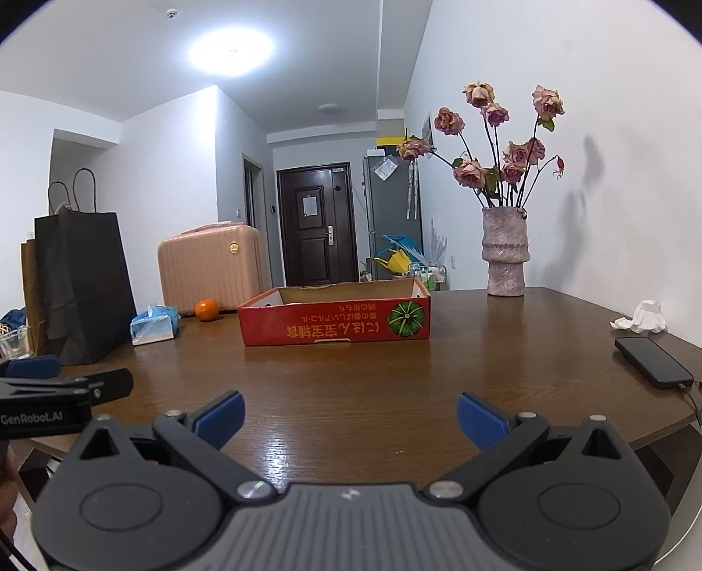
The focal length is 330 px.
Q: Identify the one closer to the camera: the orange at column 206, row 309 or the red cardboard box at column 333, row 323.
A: the red cardboard box
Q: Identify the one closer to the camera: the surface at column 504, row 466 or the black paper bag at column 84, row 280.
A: the surface at column 504, row 466
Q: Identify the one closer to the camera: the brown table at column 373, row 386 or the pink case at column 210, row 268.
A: the brown table
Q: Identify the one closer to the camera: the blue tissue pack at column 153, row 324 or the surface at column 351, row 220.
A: the blue tissue pack at column 153, row 324
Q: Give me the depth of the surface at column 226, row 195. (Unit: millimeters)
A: 3081 millimeters
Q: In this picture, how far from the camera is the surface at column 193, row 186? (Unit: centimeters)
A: 279.2 centimeters
